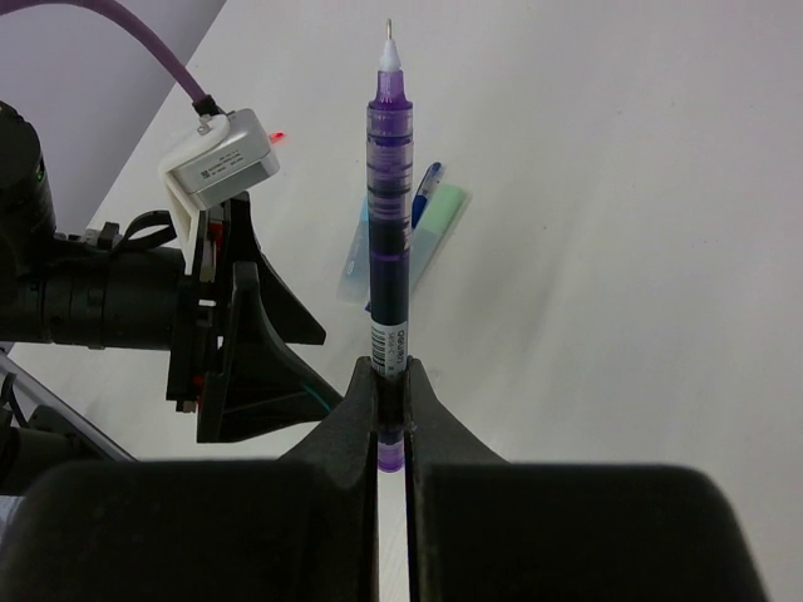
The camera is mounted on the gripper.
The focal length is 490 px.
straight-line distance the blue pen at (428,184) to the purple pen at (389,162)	35.4 cm
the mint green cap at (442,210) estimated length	4.7 cm
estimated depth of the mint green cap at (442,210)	42.4 cm
